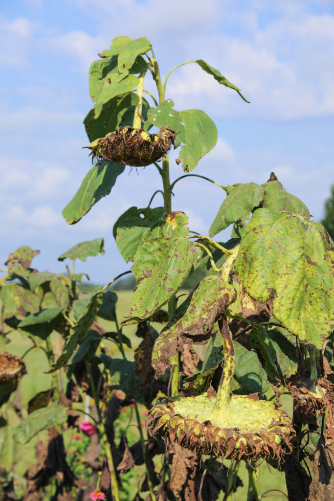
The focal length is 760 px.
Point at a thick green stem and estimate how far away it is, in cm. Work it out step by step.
Location: (167, 210)
Edge pixels: (154, 57), (174, 396)
Size in the image = √((174 - 154)² + (396 - 57)²) = 340 px
Actual size ≈ 68.9 cm
Distance from the camera = focal length × actual size / size in the image = 760 × 68.9 / 340 = 154.0 cm
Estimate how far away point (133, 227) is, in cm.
145.7
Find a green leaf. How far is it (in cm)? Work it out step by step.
Location: (192, 319)
Edge pixels: (152, 367), (225, 283)
Size in the image = √((225 - 152)² + (367 - 283)²) = 111 px
Actual size ≈ 15.3 cm
Distance from the camera = focal length × actual size / size in the image = 760 × 15.3 / 111 = 104.8 cm
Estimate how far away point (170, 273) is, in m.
1.125
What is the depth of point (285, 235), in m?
1.060
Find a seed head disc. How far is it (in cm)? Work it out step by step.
Location: (218, 435)
Edge pixels: (146, 418), (292, 435)
Size in the image = √((292 - 146)² + (435 - 418)²) = 147 px
Actual size ≈ 19.2 cm
Distance from the camera = focal length × actual size / size in the image = 760 × 19.2 / 147 = 99.3 cm
